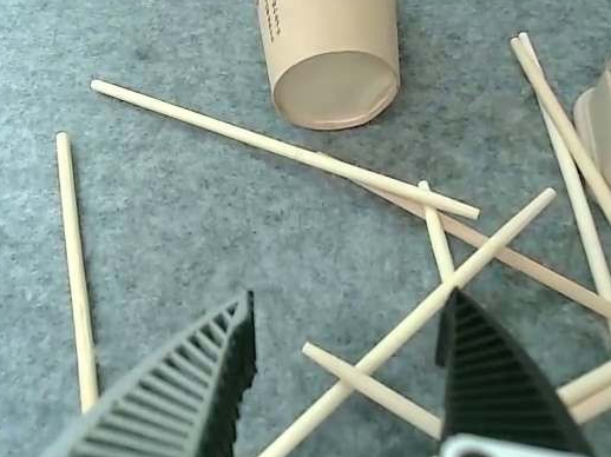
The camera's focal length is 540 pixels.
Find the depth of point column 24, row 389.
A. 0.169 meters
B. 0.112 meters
A.

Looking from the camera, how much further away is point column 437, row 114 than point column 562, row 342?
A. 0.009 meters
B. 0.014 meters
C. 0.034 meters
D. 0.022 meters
C.

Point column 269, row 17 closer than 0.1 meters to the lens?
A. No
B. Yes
A.

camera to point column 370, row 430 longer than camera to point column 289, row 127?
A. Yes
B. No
B.

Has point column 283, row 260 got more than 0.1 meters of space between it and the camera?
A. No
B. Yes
B.

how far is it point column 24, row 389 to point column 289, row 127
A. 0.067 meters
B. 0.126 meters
B.

